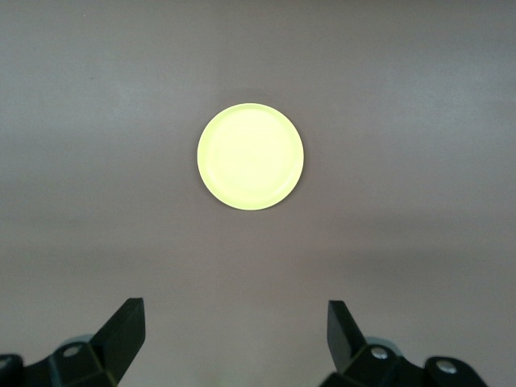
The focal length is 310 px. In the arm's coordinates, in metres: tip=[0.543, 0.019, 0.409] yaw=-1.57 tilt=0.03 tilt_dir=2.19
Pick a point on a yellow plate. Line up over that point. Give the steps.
Yellow plate: pixel (250, 151)
Where the gripper would land: (257, 198)
Error right in the picture ~ -0.013 m
Error up in the picture ~ 0.083 m
Picture right, in the arm's axes = (cos(yaw), sin(yaw)) = (cos(-1.57), sin(-1.57)) = (0.001, -1.000)
Picture up, in the arm's axes = (-sin(yaw), cos(yaw)) = (1.000, 0.001)
Move = error right * picture right + error up * picture up = -0.013 * (0.001, -1.000) + 0.083 * (1.000, 0.001) = (0.083, 0.013) m
Target = tip + move = (0.543, 0.019) + (0.083, 0.013) = (0.626, 0.032) m
Distance to move = sqrt(0.083**2 + 0.013**2) = 0.084 m
Lined up already (within 0.02 m)? 0.084 >= 0.02, so no
